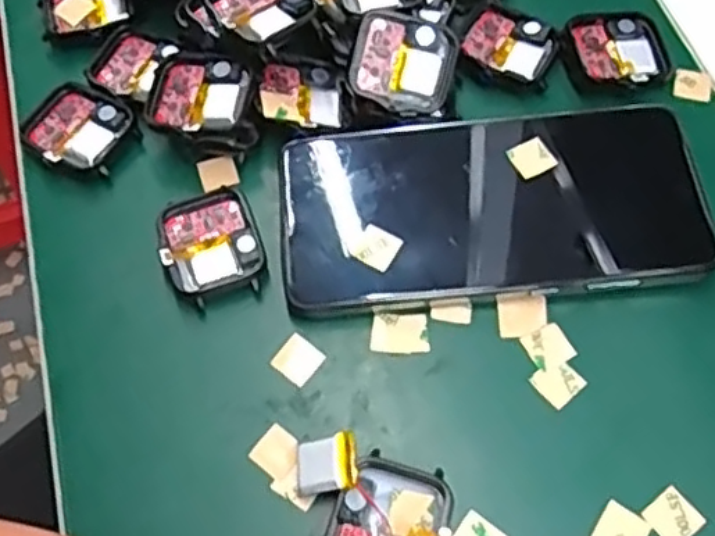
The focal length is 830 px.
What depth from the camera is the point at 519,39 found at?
0.37 metres

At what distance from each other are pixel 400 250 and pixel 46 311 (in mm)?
140

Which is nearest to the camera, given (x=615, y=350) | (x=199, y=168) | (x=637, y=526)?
(x=637, y=526)

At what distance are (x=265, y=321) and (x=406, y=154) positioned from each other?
0.09 metres

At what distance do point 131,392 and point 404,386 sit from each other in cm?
10.2

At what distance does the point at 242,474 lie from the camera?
295 mm

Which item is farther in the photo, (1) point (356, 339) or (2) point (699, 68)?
(2) point (699, 68)

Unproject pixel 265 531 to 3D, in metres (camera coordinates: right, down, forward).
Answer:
(-0.031, 0.090, 0.286)

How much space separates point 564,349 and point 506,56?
13.5 cm

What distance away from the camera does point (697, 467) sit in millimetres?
289

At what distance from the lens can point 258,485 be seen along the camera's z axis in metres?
0.29

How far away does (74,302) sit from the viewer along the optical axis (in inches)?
12.70

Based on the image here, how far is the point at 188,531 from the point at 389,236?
13.0cm

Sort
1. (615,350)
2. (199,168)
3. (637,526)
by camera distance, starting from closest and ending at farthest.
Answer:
(637,526)
(615,350)
(199,168)

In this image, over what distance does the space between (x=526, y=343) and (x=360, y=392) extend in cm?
6.5

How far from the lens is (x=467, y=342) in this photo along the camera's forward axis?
313 mm

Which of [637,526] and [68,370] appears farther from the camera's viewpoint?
[68,370]

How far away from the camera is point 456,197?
0.33m

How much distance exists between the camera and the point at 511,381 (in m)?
0.31

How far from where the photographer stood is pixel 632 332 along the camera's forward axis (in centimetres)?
31.2

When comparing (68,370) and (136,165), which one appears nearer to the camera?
(68,370)

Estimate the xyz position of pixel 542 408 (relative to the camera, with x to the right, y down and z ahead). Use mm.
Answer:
(67, 51, 302)

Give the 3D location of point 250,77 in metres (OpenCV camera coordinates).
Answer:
(-0.044, -0.079, 0.340)
